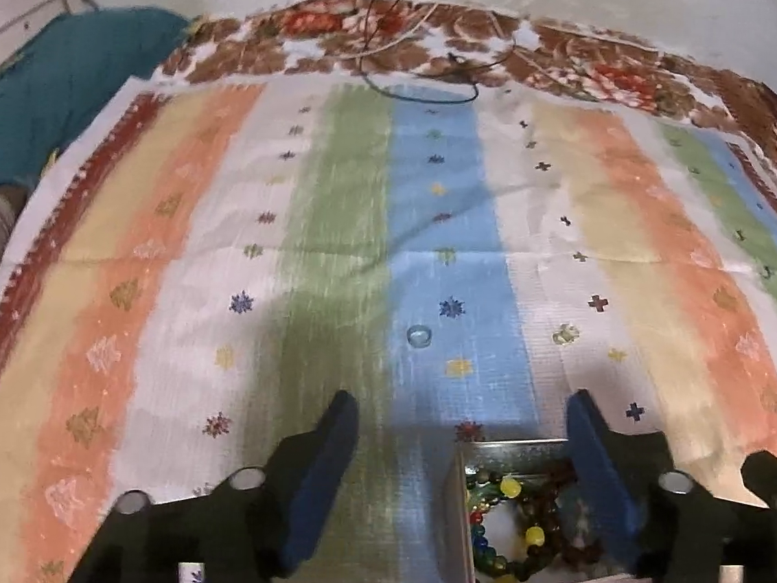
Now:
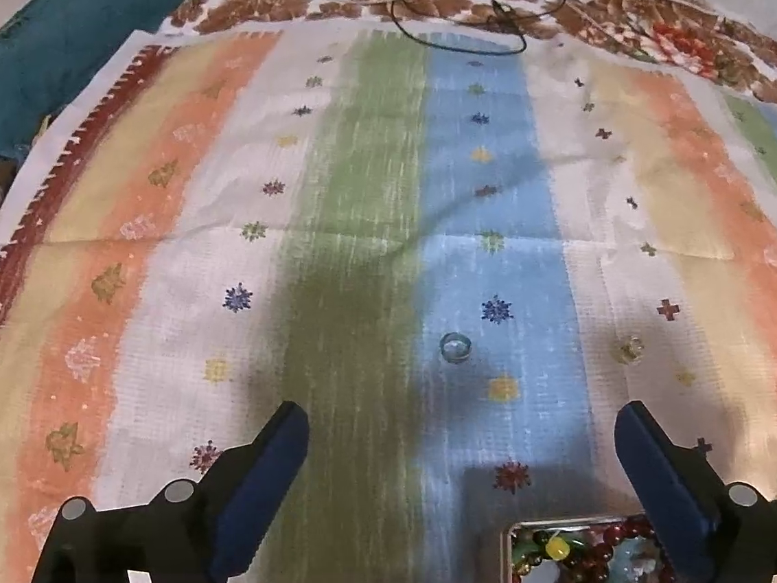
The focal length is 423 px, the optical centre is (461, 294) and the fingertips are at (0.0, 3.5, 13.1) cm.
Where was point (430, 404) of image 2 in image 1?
[400, 379]
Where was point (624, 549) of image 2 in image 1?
[569, 490]
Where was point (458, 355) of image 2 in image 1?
[422, 342]
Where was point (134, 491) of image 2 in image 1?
[154, 460]
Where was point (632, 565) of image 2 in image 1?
[578, 503]
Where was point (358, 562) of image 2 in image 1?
[344, 505]
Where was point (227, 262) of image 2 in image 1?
[231, 275]
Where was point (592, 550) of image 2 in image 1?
[540, 489]
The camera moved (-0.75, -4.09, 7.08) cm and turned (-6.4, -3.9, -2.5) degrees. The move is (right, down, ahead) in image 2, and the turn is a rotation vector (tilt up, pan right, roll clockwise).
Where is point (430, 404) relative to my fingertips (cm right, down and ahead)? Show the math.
In image 1: (400, 379)
Lens distortion: small
Without the rotation = (400, 379) rotated by (6.4, 3.9, 2.5) degrees = (427, 328)
Shift in y = 328 − 404 = -76 px
Pixels from centre = 328 − 294 = 34 px
Depth = (focal length × move down − pixels from centre × move ahead) ÷ shift = (423 × (-4.09) − 34 × 7.08) ÷ (-76) = (-1730.07 − 240.72) ÷ (-76) = -1970.79 ÷ (-76) = 25.9 cm
Right of the camera ≈ -1.9 cm
Down from the camera ≈ 6.9 cm
Offset = (right, down, depth) − fingertips = (-1.9, 6.9, 25.9) − (0.0, 3.5, 13.1) = (-1.9, 3.4, 12.8) cm
Between the fingers? no
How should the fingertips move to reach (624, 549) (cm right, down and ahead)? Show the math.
In image 1: (569, 490)
Lens distortion: too large to triangulate
Depth ≈ 20.8 cm
Right of the camera ≈ 9.9 cm
Down from the camera ≈ 15.4 cm
Offset = (right, down, depth) − fingertips = (9.9, 15.4, 20.8) − (0.0, 3.5, 13.1) = (9.9, 11.9, 7.7) cm
Between the fingers? no
